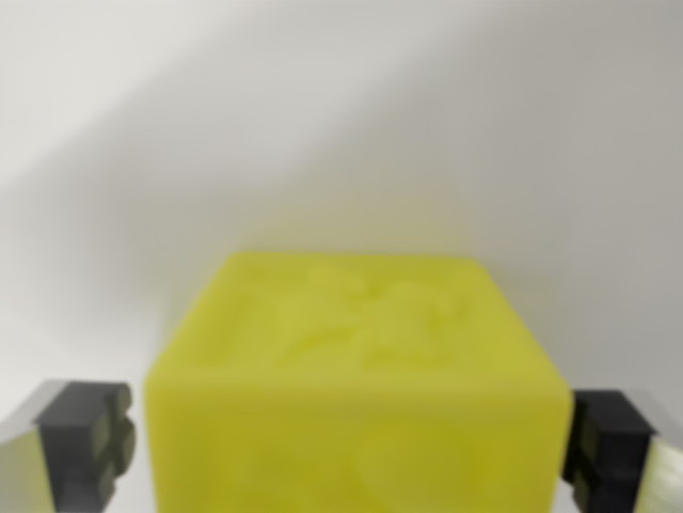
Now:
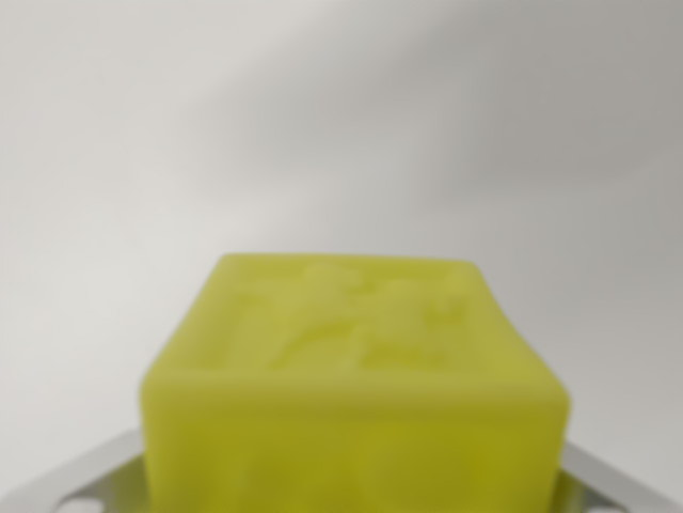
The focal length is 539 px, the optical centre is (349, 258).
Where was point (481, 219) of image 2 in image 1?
[596, 322]
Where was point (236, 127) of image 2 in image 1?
[124, 152]
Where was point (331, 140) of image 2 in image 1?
[311, 176]
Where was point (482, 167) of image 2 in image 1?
[604, 227]
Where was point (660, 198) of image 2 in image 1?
out of view
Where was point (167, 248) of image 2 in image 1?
[9, 372]
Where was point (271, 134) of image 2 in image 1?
[194, 164]
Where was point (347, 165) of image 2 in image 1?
[343, 223]
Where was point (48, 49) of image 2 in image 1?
out of view
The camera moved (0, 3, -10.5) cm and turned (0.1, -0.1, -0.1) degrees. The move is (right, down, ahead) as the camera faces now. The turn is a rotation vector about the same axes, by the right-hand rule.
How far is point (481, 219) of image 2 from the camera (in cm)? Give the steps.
Match in image 1: (596, 322)
Lens distortion: small
Without the rotation = (596, 322) rotated by (-0.1, 0.1, 0.1) degrees = (597, 323)
Shift in x = 597 - 481 = 116 px
Pixels from centre = 597 - 349 = 248 px
Depth = (focal length · move right - pixels from centre · move ahead) / shift = (539 · 0 - 248 · (-10.5)) / 116 = (0 - (-2604)) / 116 = 2604 / 116 = 22.4 cm
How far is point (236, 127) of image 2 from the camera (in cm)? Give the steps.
Match in image 1: (124, 152)
Lens distortion: small
Without the rotation = (124, 152) rotated by (-0.1, 0.1, 0.1) degrees = (125, 153)
Shift in x = 125 - 236 = -111 px
Pixels from centre = 125 - 349 = -224 px
Depth = (focal length · move right - pixels from centre · move ahead) / shift = (539 · 0 - (-224) · (-10.5)) / (-111) = (0 - 2352) / (-111) = -2352 / (-111) = 21.2 cm
